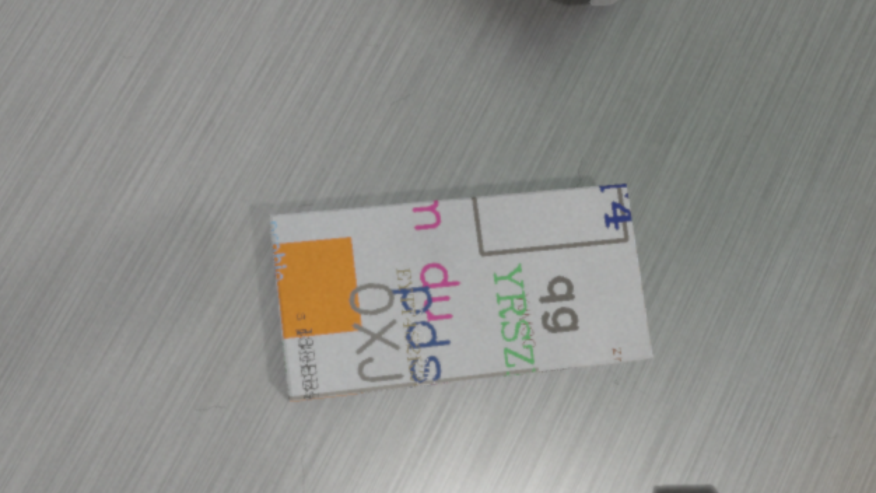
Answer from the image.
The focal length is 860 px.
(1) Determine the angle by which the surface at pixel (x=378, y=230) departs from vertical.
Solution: 90 degrees
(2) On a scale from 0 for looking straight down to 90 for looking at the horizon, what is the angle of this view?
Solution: 16 degrees
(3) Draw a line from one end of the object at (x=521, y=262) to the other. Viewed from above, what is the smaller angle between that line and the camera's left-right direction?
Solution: 8 degrees
